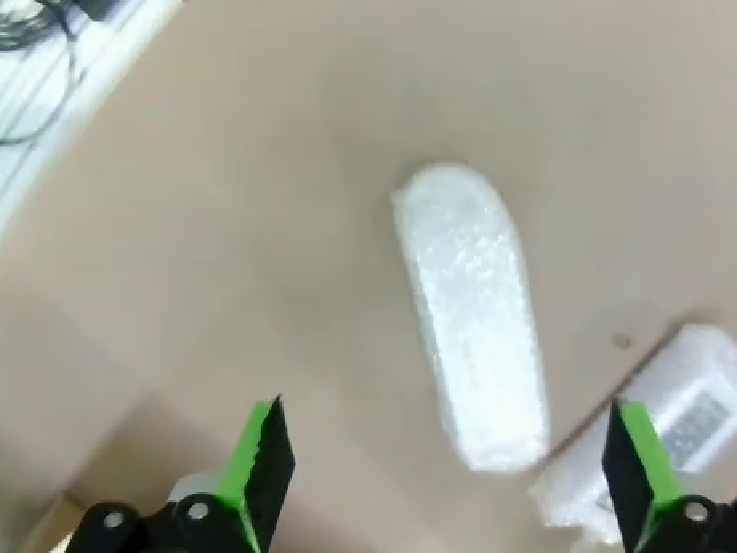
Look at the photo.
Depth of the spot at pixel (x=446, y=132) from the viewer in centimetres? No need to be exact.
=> 32cm.
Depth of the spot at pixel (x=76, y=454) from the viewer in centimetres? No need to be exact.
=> 39cm.
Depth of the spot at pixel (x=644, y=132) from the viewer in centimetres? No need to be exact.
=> 32cm.
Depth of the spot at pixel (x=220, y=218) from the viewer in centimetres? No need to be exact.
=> 34cm.
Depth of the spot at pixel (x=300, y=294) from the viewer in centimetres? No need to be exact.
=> 35cm.
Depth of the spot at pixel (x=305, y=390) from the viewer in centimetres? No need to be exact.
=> 37cm.
